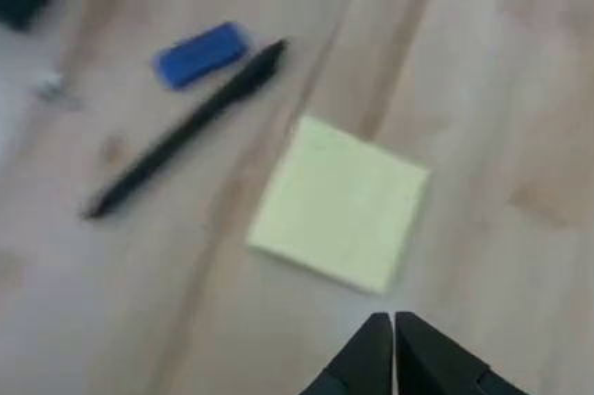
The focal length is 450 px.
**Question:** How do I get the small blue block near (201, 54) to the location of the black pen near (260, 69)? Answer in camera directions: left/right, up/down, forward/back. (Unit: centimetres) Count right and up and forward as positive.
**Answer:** +3.1, -0.7, +0.4

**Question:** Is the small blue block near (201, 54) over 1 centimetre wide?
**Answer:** Yes.

